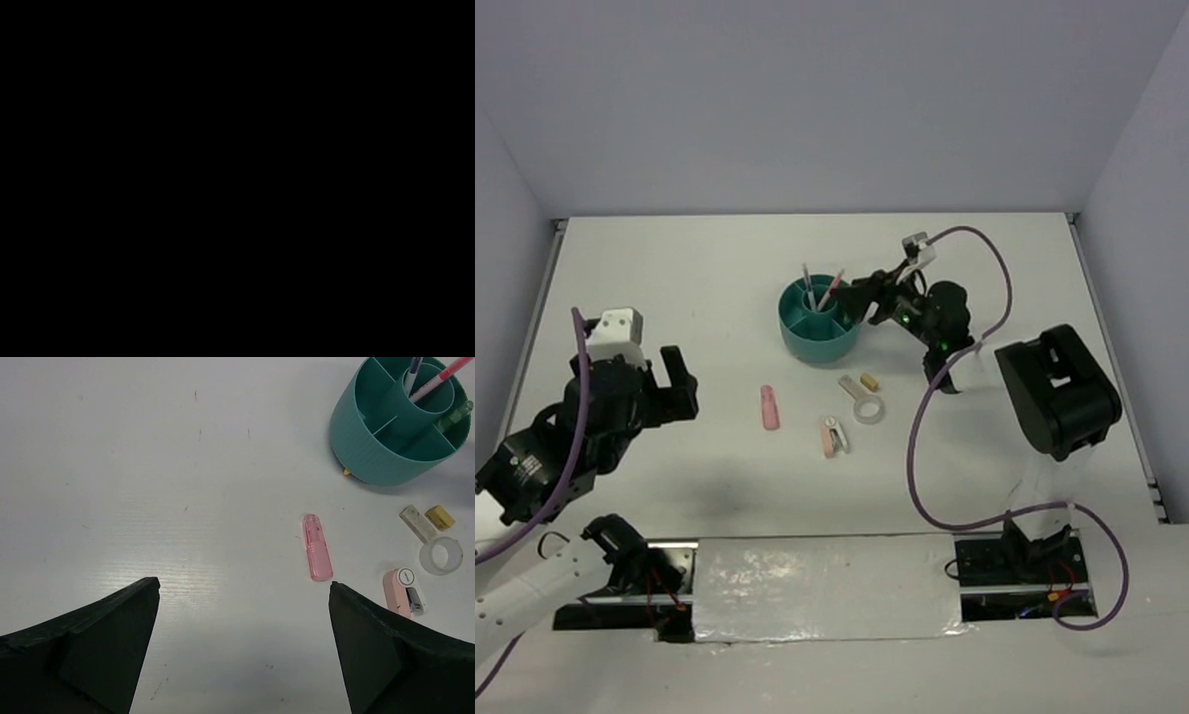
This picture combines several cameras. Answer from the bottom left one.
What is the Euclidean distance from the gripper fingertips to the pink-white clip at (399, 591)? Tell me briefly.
The pink-white clip at (399, 591) sits 297 mm from the gripper's fingertips.

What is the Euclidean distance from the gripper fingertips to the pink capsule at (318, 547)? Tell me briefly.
The pink capsule at (318, 547) sits 256 mm from the gripper's fingertips.

